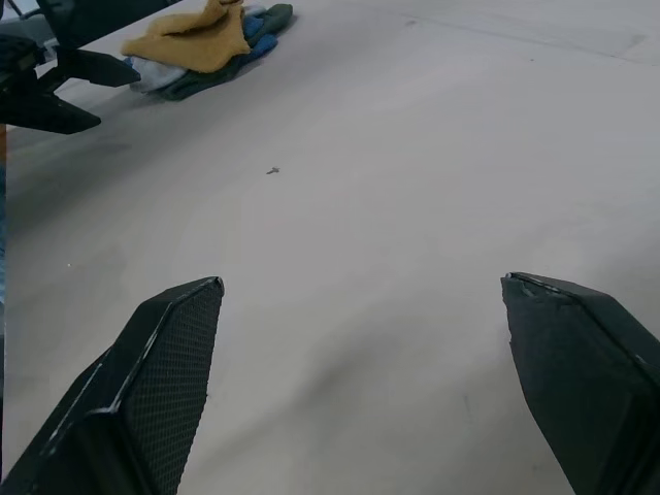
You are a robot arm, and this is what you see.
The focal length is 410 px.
- depth excess of the surface at (239, 55) over the surface at (462, 391): 0.254m
- range to the surface at (289, 440): 0.135m
- more distant: the surface at (420, 388) or the surface at (276, 70): the surface at (276, 70)
- measured depth of the surface at (526, 368): 0.085m
- range to the surface at (244, 24): 0.398m
- dist the surface at (239, 55) to the surface at (289, 440): 0.359m
